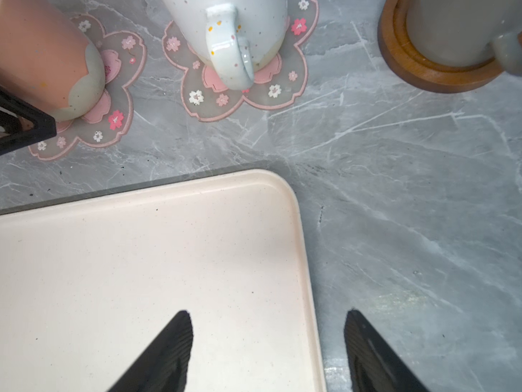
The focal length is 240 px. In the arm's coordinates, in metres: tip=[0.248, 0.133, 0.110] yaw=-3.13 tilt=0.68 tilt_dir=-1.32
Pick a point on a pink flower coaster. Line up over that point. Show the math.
Pink flower coaster: pixel (118, 99)
Spot straight below the gripper: (288, 278)
Error right in the picture ≈ -0.168 m
Error up in the picture ≈ 0.156 m
Picture right, in the arm's axes = (cos(yaw), sin(yaw)) = (cos(-3.13), sin(-3.13)) = (-1.000, -0.012)
Picture up, in the arm's axes = (-sin(yaw), cos(yaw)) = (0.012, -1.000)
Move = error right × picture right + error up × picture up = -0.168 × (-1.000, -0.012) + 0.156 × (0.012, -1.000) = (0.170, -0.154) m
New position = tip + move = (0.248, 0.133) + (0.170, -0.154) = (0.418, -0.021) m
Length of the move = √(0.170² + (-0.154)²) = 0.229 m
Lined up already (within 0.02 m)? 0.229 ≥ 0.02, so no
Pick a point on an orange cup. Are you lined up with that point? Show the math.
Orange cup: pixel (24, 51)
Spot straight below the gripper: (288, 278)
Error right in the picture ≈ -0.186 m
Error up in the picture ≈ 0.156 m
Picture right, in the arm's axes = (cos(yaw), sin(yaw)) = (cos(-3.13), sin(-3.13)) = (-1.000, -0.012)
Picture up, in the arm's axes = (-sin(yaw), cos(yaw)) = (0.012, -1.000)
Move = error right × picture right + error up × picture up = -0.186 × (-1.000, -0.012) + 0.156 × (0.012, -1.000) = (0.188, -0.154) m
New position = tip + move = (0.248, 0.133) + (0.188, -0.154) = (0.436, -0.021) m
Length of the move = √(0.188² + (-0.154)²) = 0.243 m
Lined up (within 0.02 m)? 0.243 ≥ 0.02, so no
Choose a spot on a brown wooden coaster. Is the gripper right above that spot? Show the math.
Brown wooden coaster: pixel (416, 76)
Spot straight below the gripper: (288, 278)
Error right in the picture ≈ 0.105 m
Error up in the picture ≈ 0.146 m
Picture right, in the arm's axes = (cos(yaw), sin(yaw)) = (cos(-3.13), sin(-3.13)) = (-1.000, -0.012)
Picture up, in the arm's axes = (-sin(yaw), cos(yaw)) = (0.012, -1.000)
Move = error right × picture right + error up × picture up = 0.105 × (-1.000, -0.012) + 0.146 × (0.012, -1.000) = (-0.103, -0.147) m
New position = tip + move = (0.248, 0.133) + (-0.103, -0.147) = (0.145, -0.014) m
Length of the move = √((-0.103)² + (-0.147)²) = 0.179 m
Lined up (within 0.02 m)? 0.179 ≥ 0.02, so no
